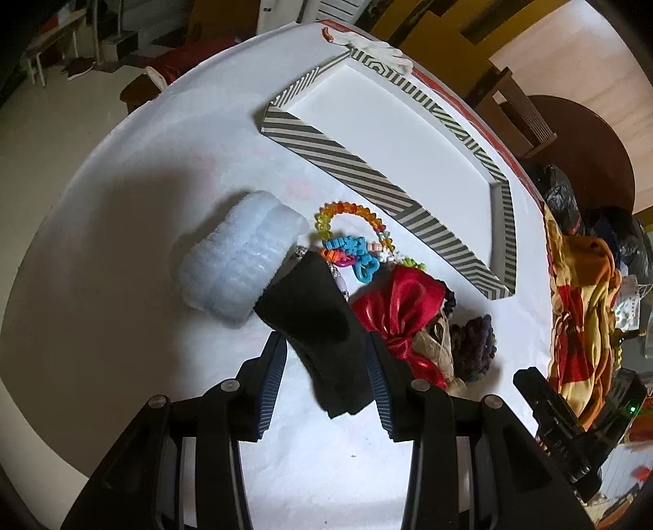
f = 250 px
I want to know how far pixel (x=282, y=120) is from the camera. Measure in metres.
Approximately 0.171 m.
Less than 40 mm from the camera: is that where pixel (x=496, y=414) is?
no
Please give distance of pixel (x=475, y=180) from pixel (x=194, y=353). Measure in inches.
16.5 in or so.
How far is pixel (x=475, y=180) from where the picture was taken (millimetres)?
Around 327 mm.
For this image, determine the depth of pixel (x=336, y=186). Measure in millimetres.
Somewhere near 210 mm.
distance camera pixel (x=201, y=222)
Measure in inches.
Somewhere near 6.2 in.
